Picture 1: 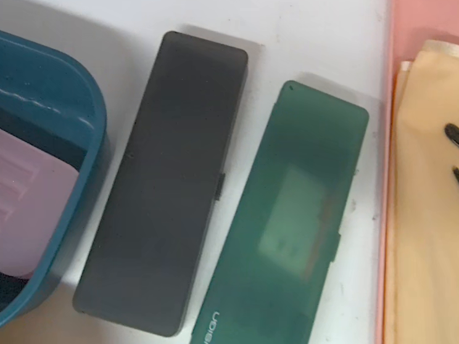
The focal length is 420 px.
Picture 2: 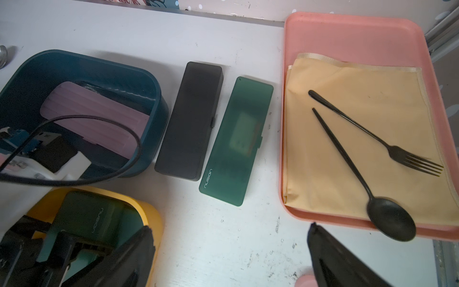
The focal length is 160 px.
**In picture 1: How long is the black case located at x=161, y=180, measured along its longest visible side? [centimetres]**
I'd guess 19.4 cm.

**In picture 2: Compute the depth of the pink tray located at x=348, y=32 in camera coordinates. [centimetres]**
Depth: 33.6 cm.

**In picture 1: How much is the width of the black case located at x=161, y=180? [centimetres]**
About 7.0 cm, judging by the image.

